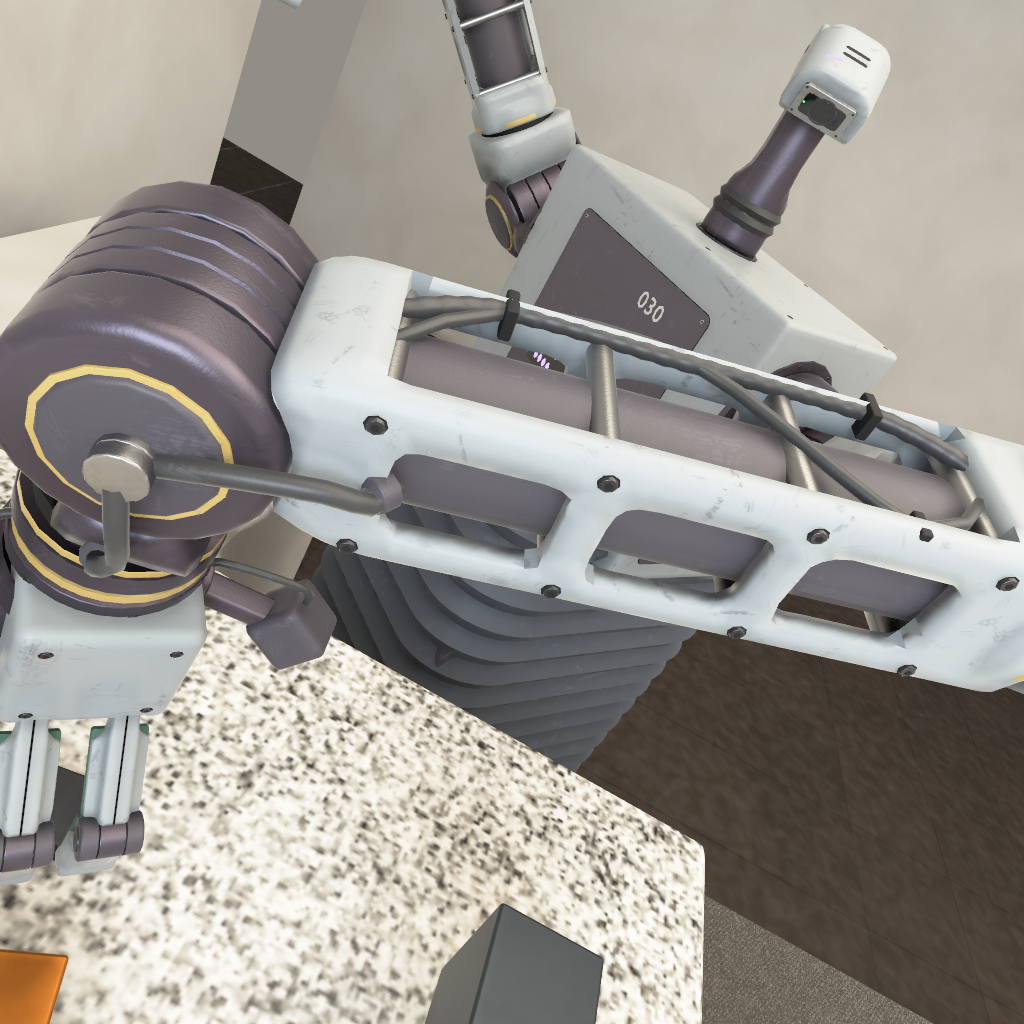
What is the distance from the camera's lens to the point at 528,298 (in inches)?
34.56

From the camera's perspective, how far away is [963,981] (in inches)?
78.73

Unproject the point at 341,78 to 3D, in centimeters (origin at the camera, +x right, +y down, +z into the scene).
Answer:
(-64.6, -164.3, 308.0)

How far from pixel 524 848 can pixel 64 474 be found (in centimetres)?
43.7

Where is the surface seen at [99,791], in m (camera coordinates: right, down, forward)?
(-0.153, 0.104, 0.301)

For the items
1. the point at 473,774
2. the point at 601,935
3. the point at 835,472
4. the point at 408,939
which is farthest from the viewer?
the point at 473,774

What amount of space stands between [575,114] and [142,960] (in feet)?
10.120

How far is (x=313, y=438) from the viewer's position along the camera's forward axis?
0.198 m

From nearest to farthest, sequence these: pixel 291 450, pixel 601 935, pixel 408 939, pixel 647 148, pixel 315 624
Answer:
1. pixel 291 450
2. pixel 315 624
3. pixel 408 939
4. pixel 601 935
5. pixel 647 148

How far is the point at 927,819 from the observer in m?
2.456

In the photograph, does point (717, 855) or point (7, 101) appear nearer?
point (7, 101)

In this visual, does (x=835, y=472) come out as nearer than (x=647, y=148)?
Yes

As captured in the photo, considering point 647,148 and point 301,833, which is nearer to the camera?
point 301,833

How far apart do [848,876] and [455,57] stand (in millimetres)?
2938

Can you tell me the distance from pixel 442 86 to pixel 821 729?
2617 millimetres

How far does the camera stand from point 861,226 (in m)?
2.920

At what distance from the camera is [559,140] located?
2.937 feet

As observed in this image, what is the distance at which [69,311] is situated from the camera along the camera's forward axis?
0.174 metres

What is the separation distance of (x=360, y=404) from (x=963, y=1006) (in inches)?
94.18

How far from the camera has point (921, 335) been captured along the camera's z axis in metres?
3.044

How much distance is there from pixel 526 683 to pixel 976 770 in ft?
8.472

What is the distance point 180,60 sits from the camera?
1620 millimetres

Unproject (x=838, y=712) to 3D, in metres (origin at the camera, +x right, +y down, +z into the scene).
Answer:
(1.078, 0.662, 2.684)
